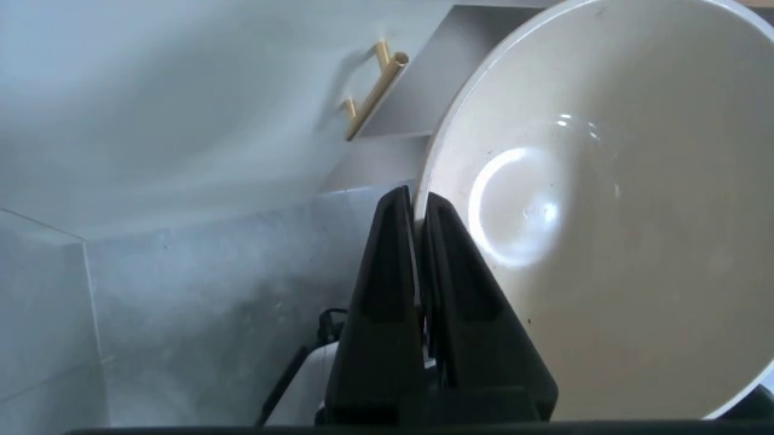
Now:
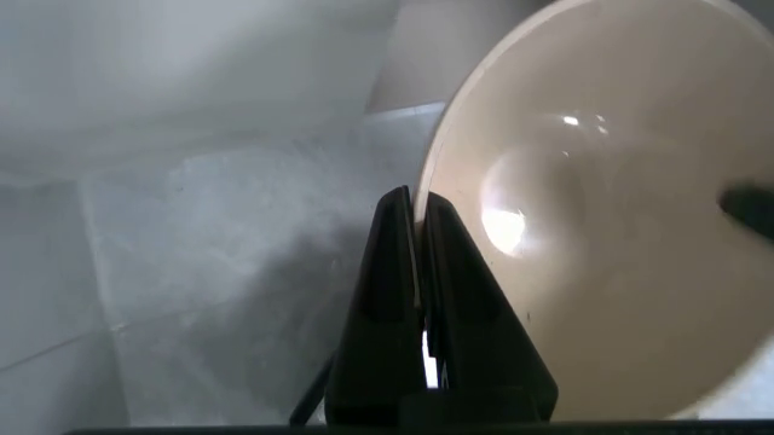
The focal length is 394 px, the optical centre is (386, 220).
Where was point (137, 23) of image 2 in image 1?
[221, 166]
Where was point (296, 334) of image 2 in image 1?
[256, 359]
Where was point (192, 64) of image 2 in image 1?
[232, 179]
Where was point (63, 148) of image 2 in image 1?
[118, 220]
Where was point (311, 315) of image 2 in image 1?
[268, 344]
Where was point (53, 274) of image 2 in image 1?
[68, 314]
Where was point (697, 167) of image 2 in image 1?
hidden
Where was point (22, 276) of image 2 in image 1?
[54, 313]
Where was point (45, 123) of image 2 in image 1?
[128, 207]
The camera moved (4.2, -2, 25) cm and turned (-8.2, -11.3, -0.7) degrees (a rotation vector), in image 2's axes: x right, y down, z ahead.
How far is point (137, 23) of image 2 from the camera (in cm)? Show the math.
Match in image 1: (221, 166)
Lens distortion: small
With the camera's turn undone = (221, 166) rotated by (8.2, 11.3, 0.7) degrees = (304, 110)
Shift in x = 304 - 137 = 167 px
Pixels from centre = 304 - 386 = -82 px
Depth = (focal length * move right - pixels from centre * move ahead) / shift = (394 * 4.2 - (-82) * 25) / 167 = (1654.8 - (-2050)) / 167 = 3704.8 / 167 = 22.2 cm
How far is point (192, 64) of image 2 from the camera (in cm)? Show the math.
Match in image 1: (232, 179)
Lens distortion: small
With the camera's turn undone = (232, 179) rotated by (8.2, 11.3, 0.7) degrees = (314, 123)
Shift in x = 314 - 192 = 122 px
Pixels from centre = 314 - 386 = -72 px
Depth = (focal length * move right - pixels from centre * move ahead) / shift = (394 * 4.2 - (-72) * 25) / 122 = (1654.8 - (-1800)) / 122 = 3454.8 / 122 = 28.3 cm
